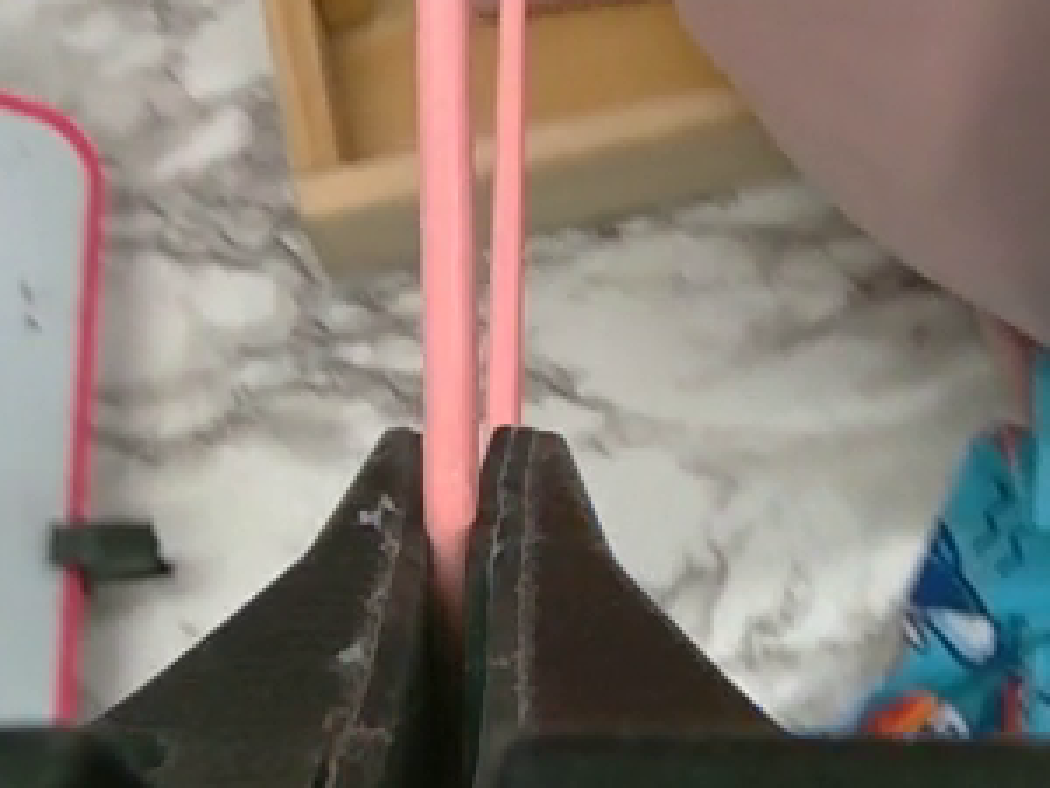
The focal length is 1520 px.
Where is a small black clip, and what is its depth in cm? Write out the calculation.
Location: (110, 551)
Edges: (50, 553), (162, 553)
Size in pixels = 162 − 50 = 112 px
Actual size ≈ 3.3 cm
Depth = focal length × actual size ÷ size in pixels = 1520 × 3.3 ÷ 112 = 44.8 cm
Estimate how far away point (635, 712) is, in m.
0.080
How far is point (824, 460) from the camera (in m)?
0.504
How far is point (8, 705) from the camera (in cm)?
44.0
